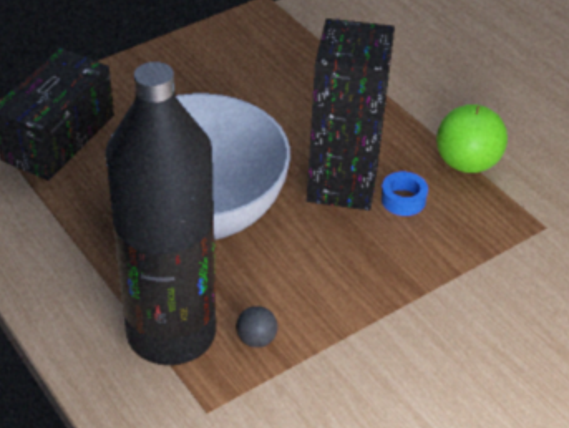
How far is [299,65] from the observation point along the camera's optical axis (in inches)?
54.09

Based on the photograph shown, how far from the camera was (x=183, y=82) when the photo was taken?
4.414 feet

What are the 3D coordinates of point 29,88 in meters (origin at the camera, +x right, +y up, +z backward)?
(-0.281, 0.138, -1.212)

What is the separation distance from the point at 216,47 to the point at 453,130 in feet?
1.141

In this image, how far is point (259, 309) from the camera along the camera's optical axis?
1.046m

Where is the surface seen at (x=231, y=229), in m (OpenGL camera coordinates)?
(-0.053, -0.016, -1.105)

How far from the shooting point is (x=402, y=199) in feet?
3.886

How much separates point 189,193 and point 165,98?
84mm

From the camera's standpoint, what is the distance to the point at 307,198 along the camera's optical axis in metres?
1.199

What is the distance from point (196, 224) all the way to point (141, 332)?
0.147 metres

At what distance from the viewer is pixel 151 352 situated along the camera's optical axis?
103.4 cm

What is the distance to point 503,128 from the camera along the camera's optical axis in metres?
1.212

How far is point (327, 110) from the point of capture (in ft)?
3.642

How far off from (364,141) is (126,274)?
29.7 centimetres

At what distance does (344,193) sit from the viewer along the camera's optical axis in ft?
3.889

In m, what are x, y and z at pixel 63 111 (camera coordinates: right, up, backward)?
(-0.238, 0.110, -1.193)
